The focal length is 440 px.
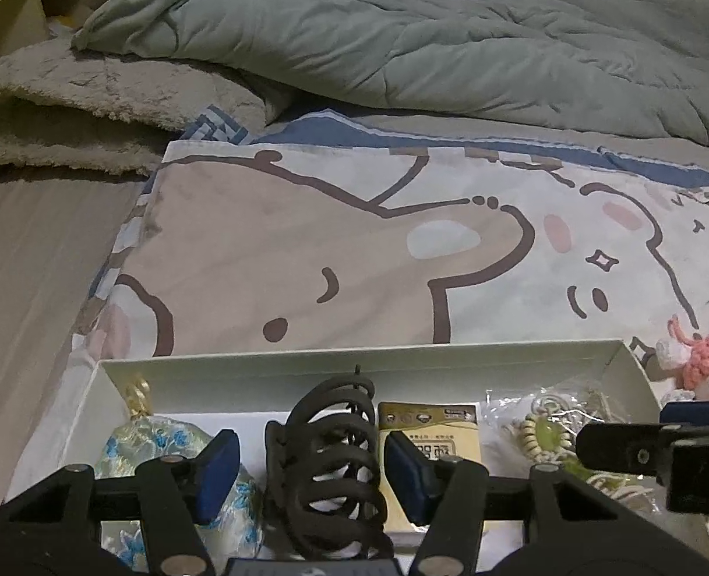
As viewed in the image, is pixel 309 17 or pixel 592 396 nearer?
pixel 592 396

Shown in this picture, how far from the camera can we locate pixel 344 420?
174mm

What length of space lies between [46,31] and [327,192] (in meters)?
0.73

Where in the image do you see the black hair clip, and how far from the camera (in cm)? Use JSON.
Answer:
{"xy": [333, 462], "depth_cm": 15.9}

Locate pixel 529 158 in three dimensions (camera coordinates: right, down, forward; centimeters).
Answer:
(19.7, -14.7, 44.6)

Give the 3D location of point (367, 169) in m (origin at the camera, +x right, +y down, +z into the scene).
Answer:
(0.015, -0.118, 0.422)

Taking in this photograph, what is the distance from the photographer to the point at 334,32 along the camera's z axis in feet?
1.63

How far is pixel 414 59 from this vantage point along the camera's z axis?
0.55m

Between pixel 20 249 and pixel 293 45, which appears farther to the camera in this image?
pixel 293 45

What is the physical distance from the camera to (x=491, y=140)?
0.51m

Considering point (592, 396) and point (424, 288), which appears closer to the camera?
point (592, 396)

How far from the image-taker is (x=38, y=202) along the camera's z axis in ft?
1.38

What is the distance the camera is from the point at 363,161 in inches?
16.87

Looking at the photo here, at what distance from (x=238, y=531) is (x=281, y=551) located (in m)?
0.03

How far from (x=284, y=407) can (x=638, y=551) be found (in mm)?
207

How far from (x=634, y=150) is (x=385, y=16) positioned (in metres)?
0.43

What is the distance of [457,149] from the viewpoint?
0.44 meters

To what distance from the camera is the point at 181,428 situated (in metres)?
0.19
